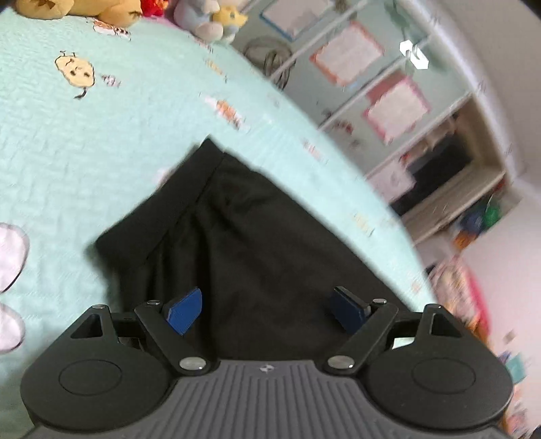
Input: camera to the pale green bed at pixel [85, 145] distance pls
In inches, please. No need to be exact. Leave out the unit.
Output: 8
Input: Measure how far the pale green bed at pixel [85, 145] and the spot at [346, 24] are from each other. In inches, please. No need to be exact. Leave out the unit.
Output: 99
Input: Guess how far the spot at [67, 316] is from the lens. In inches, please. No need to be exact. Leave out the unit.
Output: 5
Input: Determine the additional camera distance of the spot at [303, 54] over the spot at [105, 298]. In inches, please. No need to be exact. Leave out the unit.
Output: 70
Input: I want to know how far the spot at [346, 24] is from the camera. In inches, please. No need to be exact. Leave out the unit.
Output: 65
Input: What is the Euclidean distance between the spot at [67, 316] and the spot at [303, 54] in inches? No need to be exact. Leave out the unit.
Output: 99
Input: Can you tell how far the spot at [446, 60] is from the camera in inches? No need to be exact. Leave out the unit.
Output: 61
